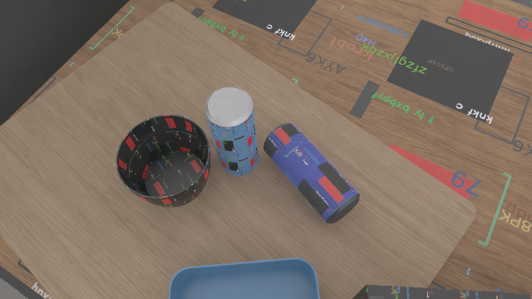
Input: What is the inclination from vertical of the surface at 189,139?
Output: 14 degrees
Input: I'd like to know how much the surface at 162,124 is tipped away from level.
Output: 84 degrees
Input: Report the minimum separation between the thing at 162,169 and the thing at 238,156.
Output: 6 mm
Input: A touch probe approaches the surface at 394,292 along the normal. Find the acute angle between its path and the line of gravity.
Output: 0 degrees
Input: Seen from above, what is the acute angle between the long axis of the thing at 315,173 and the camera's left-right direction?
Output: 53 degrees
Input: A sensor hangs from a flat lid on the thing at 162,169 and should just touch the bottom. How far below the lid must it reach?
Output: 67 mm
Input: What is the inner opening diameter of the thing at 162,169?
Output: 108 mm
